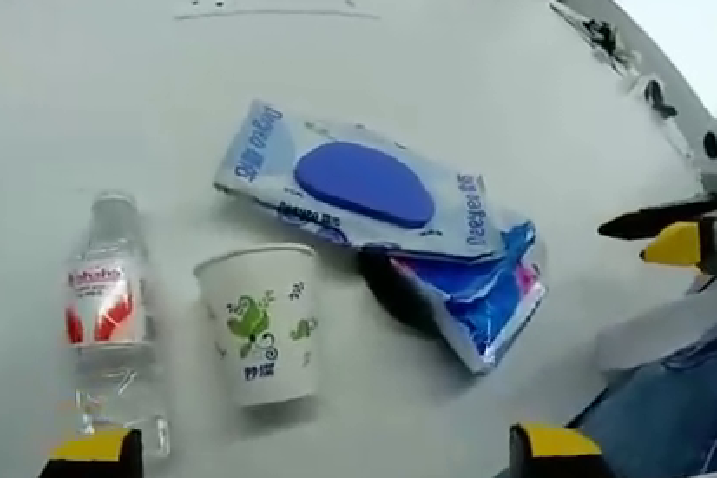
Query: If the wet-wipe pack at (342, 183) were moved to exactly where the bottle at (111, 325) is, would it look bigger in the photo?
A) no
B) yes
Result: B
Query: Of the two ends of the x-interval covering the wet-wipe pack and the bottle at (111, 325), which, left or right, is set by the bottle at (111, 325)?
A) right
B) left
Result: B
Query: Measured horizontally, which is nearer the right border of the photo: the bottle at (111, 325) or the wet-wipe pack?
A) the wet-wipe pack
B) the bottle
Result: A
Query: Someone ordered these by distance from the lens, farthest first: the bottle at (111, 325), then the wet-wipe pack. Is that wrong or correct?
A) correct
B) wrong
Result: B
